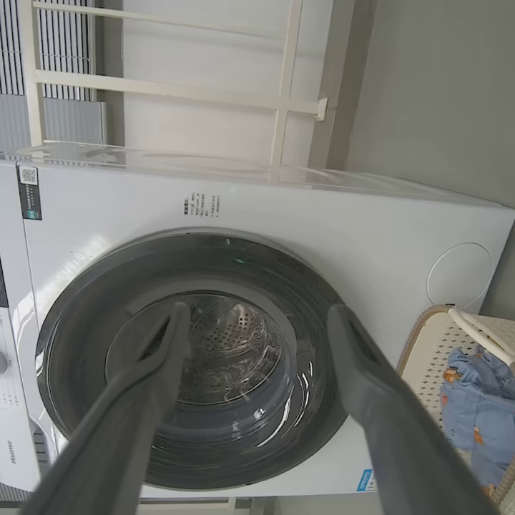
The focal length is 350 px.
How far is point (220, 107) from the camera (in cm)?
117.1
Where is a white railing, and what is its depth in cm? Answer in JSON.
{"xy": [279, 102], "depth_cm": 104.2}
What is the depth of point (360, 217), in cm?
46.1
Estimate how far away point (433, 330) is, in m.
0.509
